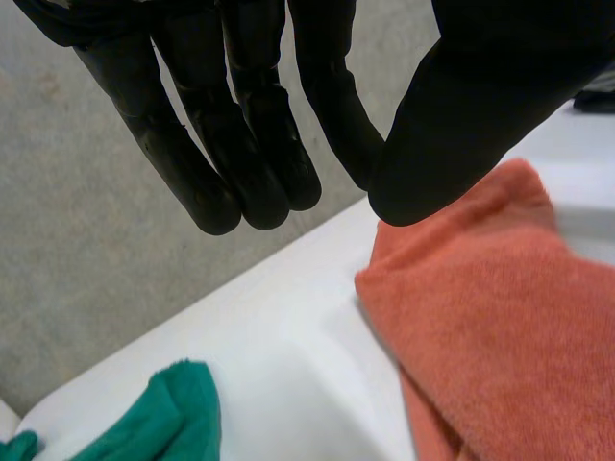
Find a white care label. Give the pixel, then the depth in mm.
Not in this picture.
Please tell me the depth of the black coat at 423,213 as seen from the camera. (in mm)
Not in the image.
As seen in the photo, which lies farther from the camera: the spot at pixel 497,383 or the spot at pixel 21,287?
spot at pixel 21,287
